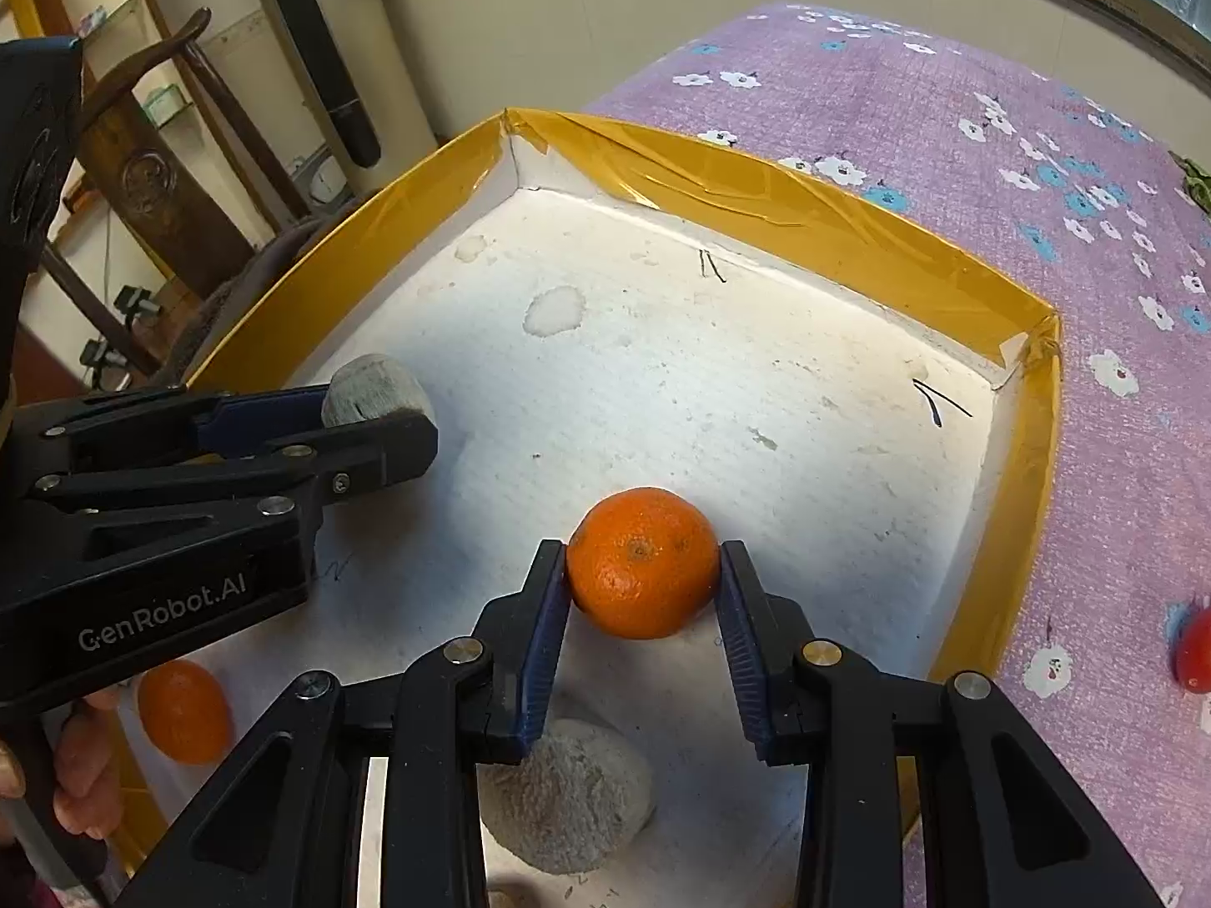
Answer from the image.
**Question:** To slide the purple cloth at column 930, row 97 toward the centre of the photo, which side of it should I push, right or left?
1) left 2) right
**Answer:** 2) right

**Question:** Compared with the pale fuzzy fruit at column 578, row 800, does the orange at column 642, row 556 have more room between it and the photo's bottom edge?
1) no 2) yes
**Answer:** 2) yes

